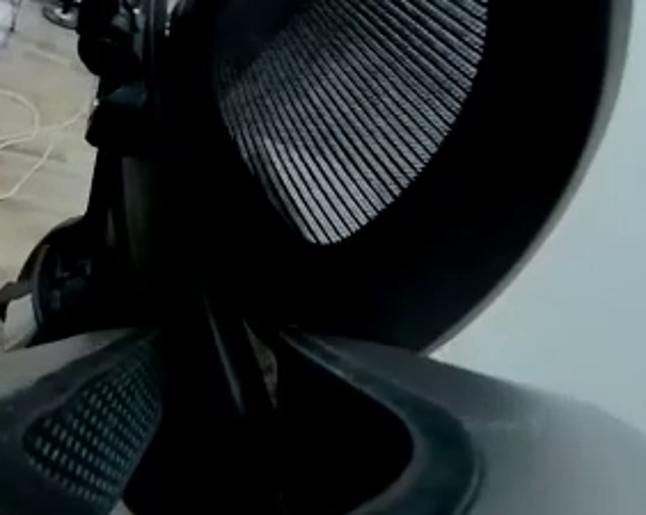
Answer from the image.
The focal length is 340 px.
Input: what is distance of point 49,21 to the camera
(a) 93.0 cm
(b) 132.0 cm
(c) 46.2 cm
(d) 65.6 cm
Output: (b) 132.0 cm
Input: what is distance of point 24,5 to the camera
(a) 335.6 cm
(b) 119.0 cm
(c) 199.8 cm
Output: (b) 119.0 cm
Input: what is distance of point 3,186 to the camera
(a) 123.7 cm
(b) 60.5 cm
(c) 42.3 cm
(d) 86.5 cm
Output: (d) 86.5 cm
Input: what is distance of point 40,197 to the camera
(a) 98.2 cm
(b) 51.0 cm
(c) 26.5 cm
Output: (a) 98.2 cm
